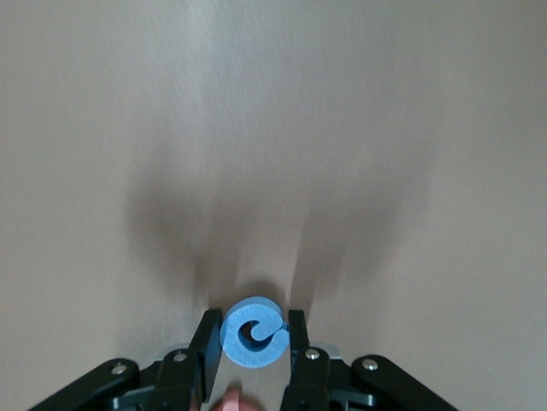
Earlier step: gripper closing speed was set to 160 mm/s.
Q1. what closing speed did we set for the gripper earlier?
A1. 160 mm/s

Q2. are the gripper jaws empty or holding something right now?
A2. holding something

Q3. Work out how far the blue round letter at (253, 331) is from the camera's viewpoint. (Unit: inches) Number only.
A3. 5.8

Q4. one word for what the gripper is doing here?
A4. grasping

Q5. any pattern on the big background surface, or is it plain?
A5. plain, no printed pattern

Q6. What is the distance between the blue round letter at (253, 331) and the spot at pixel (520, 110), measured point to point, in inches? Number only.
A6. 6.4

